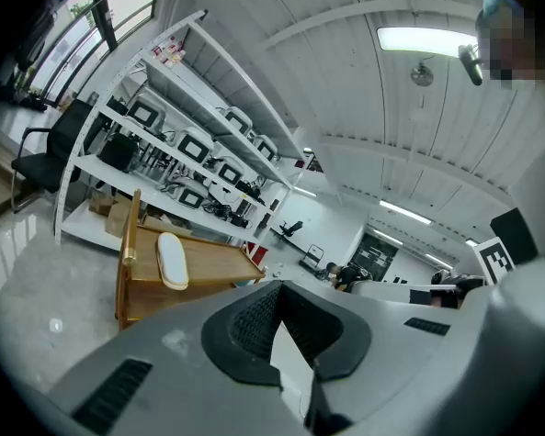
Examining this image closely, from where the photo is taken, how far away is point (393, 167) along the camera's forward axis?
1945 millimetres

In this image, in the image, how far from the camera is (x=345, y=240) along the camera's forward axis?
175.13 inches

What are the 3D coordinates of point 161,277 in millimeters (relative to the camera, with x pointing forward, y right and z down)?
(345, -338, 182)

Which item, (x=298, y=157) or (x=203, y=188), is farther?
(x=298, y=157)

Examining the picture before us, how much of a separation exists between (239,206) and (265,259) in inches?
73.24

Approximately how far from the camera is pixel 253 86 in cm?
90.3

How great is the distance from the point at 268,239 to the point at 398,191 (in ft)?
13.358

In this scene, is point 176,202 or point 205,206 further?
point 205,206

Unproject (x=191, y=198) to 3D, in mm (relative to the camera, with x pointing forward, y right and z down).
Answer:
(1204, -759, -177)

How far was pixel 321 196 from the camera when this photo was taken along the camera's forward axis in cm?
535.8

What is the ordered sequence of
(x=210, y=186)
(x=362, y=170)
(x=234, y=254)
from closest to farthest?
(x=234, y=254)
(x=362, y=170)
(x=210, y=186)

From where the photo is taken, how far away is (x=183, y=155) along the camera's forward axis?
0.854 metres

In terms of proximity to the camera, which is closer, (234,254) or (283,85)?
(234,254)

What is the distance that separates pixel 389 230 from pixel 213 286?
5770 mm

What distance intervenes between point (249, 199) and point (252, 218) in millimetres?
724

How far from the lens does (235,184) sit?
1.445 meters

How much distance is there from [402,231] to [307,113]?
4949 mm

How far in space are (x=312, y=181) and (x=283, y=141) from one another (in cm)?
386.9

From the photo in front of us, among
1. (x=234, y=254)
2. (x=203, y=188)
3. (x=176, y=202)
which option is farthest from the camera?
(x=203, y=188)

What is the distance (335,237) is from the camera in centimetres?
463.2

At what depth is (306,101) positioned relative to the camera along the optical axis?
6.036ft

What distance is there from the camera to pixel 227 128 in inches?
38.05

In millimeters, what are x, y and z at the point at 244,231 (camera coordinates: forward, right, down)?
(1799, -372, 181)
